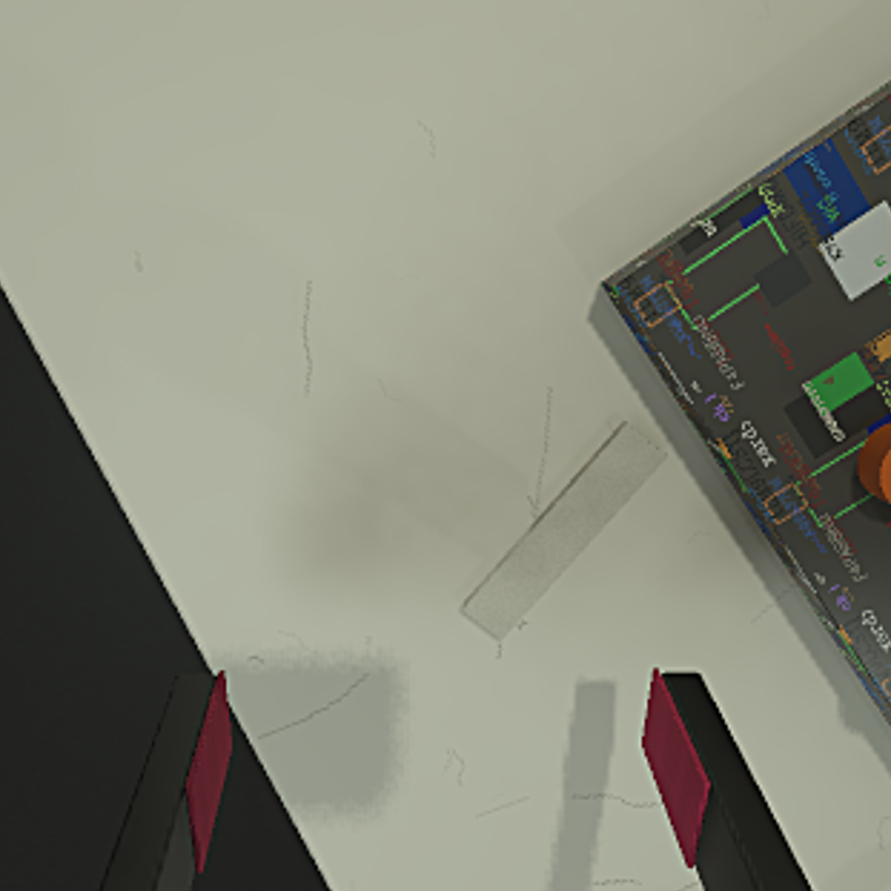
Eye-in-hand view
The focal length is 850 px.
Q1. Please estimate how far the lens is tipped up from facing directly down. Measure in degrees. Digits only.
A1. 12

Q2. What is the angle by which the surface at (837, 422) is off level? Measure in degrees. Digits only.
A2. 0

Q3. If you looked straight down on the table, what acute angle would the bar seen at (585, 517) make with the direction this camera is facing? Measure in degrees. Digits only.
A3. 39

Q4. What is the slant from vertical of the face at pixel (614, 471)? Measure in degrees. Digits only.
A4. 89

